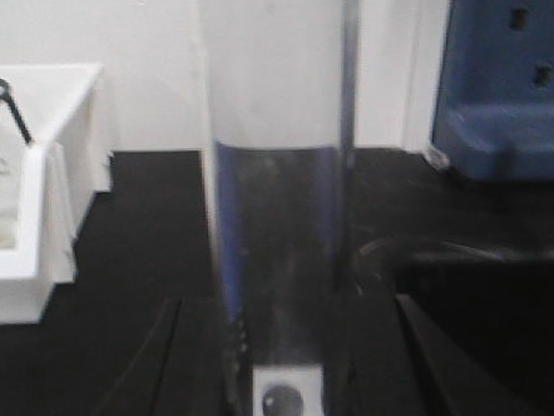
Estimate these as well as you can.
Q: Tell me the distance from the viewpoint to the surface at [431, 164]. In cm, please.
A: 61.1
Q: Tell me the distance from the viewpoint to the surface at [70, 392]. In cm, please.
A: 36.5
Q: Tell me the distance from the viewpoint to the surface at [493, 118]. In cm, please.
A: 58.9
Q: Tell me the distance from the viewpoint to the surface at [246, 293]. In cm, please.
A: 9.6
